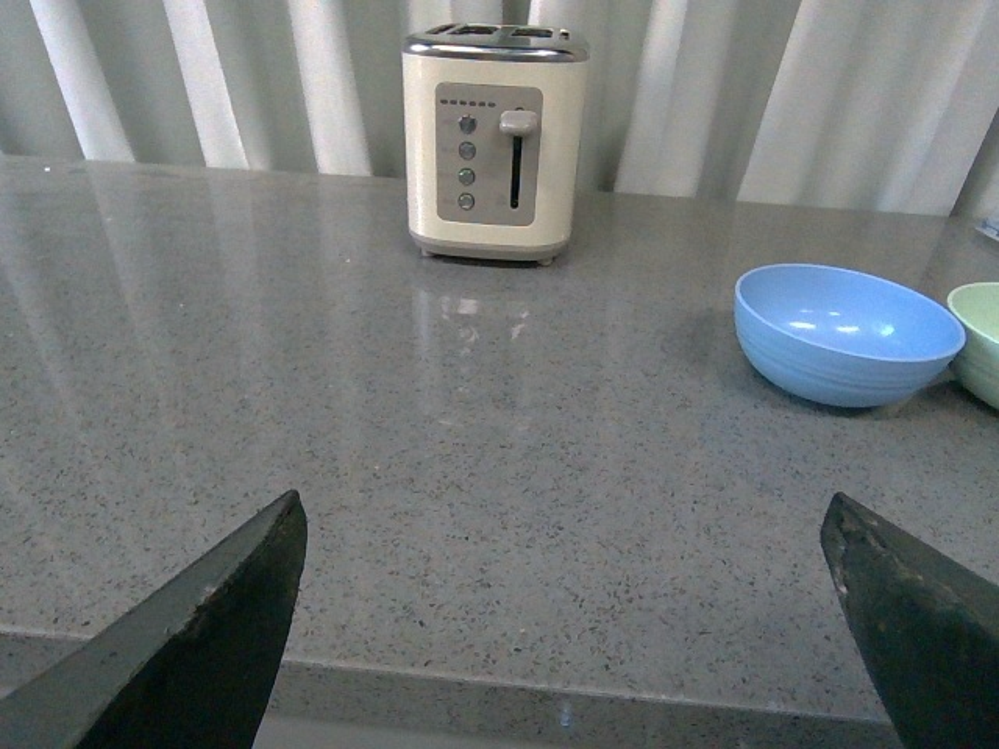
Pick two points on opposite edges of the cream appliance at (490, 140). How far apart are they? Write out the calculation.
Actual size ≈ 14.4 cm
Opposite edges: (406, 134), (579, 147)
Size in pixels = √((579 − 406)² + (147 − 134)²) = 173 px
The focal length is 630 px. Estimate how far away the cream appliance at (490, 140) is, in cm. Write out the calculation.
Depth = focal length × actual size / size in pixels = 630 × 14.4 / 173 = 52.4 cm
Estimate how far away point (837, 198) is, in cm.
78.5
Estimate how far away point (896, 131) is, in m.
0.745
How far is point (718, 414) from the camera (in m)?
0.385
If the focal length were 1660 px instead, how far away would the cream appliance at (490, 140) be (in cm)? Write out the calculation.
Depth = focal length × actual size / size in pixels = 1660 × 14.4 / 173 = 138.2 cm
